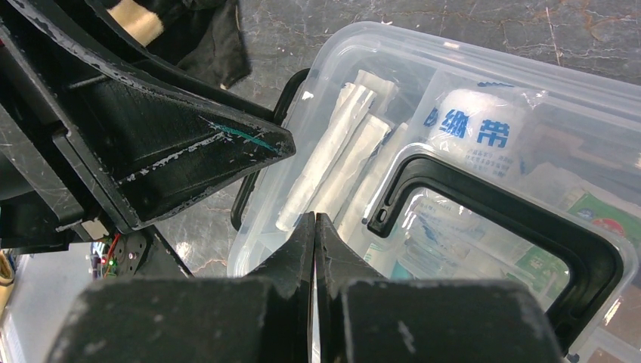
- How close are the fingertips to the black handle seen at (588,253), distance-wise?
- 99 millimetres
